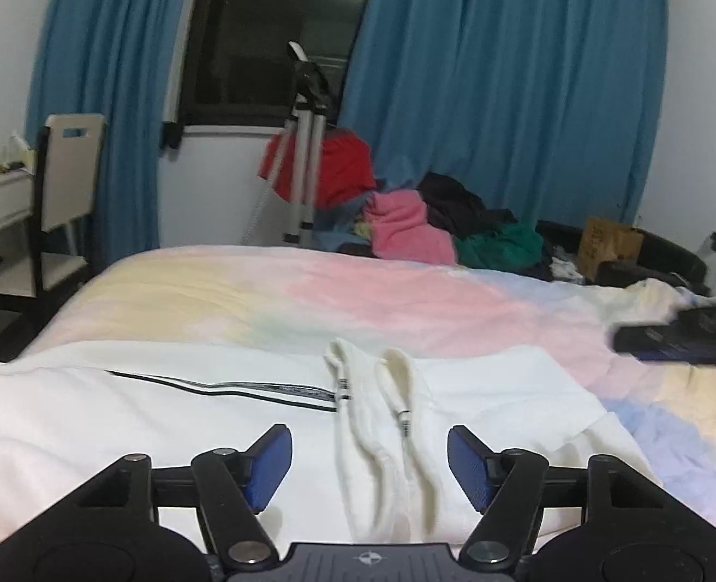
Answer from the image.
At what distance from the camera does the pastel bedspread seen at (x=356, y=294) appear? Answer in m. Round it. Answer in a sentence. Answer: The pastel bedspread seen at (x=356, y=294) sits 0.6 m from the camera.
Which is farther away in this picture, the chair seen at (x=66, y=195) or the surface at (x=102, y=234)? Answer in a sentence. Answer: In terms of distance to the camera, between the chair seen at (x=66, y=195) and the surface at (x=102, y=234) the larger belongs to the surface at (x=102, y=234).
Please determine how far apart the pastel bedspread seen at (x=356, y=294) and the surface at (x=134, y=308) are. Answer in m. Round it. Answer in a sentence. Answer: The estimated distance from the surface at (x=134, y=308) to the pastel bedspread seen at (x=356, y=294) is 0.3 m.
